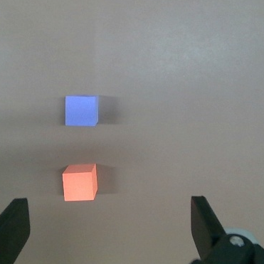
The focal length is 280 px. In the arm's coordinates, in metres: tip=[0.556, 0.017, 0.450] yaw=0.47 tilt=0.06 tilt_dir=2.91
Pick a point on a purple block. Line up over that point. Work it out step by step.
Purple block: at (82, 110)
Where the gripper would land: (131, 112)
Gap right in the image ≈ -0.096 m
Gap up in the image ≈ 0.012 m
Image right, in the arm's axes = (cos(yaw), sin(yaw)) = (cos(0.47), sin(0.47)) = (0.892, 0.453)
Image up, in the arm's axes = (-sin(yaw), cos(yaw)) = (-0.453, 0.892)
Move = gap right · image right + gap up · image up = -0.096 · (0.892, 0.453) + 0.012 · (-0.453, 0.892) = (-0.091, -0.033) m
New position = tip + move = (0.556, 0.017) + (-0.091, -0.033) = (0.465, -0.016) m
Length of the move = √((-0.091)² + (-0.033)²) = 0.097 m
Lined up before the move (within 0.02 m)? 0.097 ≥ 0.02, so no
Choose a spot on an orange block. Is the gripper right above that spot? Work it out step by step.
Orange block: at (80, 182)
Where the gripper would land: (131, 112)
Gap right in the image ≈ -0.106 m
Gap up in the image ≈ -0.139 m
Image right, in the arm's axes = (cos(yaw), sin(yaw)) = (cos(0.47), sin(0.47)) = (0.892, 0.453)
Image up, in the arm's axes = (-sin(yaw), cos(yaw)) = (-0.453, 0.892)
Move = gap right · image right + gap up · image up = -0.106 · (0.892, 0.453) + (-0.139) · (-0.453, 0.892) = (-0.032, -0.172) m
New position = tip + move = (0.556, 0.017) + (-0.032, -0.172) = (0.524, -0.155) m
Length of the move = √((-0.032)² + (-0.172)²) = 0.175 m
Lined up (within 0.02 m)? 0.175 ≥ 0.02, so no
